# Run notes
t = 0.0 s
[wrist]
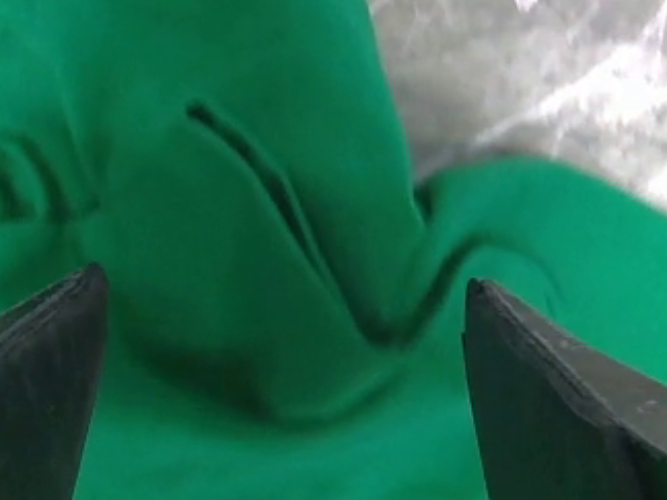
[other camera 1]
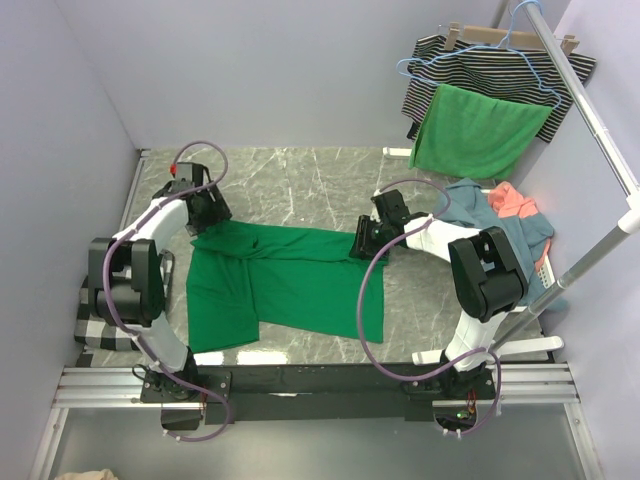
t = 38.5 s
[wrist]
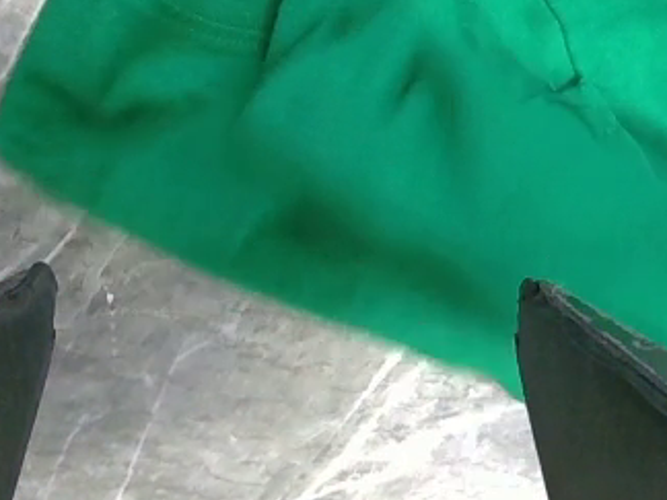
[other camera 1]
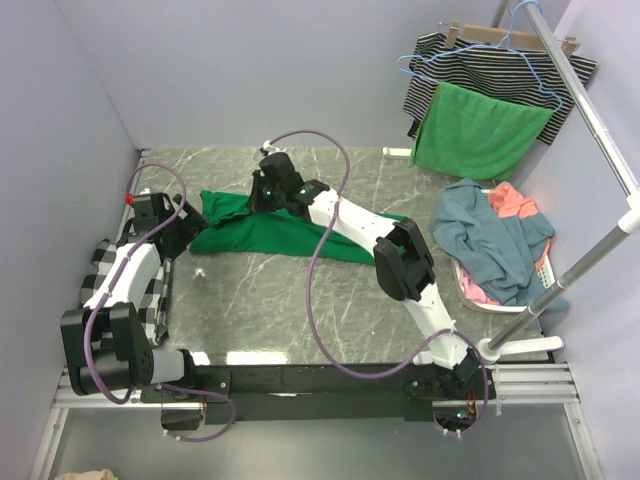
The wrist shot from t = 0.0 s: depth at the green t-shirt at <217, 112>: 15 cm.
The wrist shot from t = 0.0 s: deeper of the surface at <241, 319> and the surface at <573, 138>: The surface at <573, 138>.
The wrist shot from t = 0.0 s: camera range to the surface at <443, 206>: 19 cm.
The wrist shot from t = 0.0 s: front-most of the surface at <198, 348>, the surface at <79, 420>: The surface at <79, 420>.
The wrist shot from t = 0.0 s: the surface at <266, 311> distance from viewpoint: 16 cm.
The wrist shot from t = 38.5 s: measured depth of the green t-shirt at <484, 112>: 27 cm.
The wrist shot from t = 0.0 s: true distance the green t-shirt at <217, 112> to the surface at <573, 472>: 10 cm.
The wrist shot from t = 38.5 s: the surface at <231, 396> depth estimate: 27 cm.
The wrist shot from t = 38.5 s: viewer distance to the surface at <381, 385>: 30 cm.
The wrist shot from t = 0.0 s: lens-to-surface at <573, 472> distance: 9 cm.
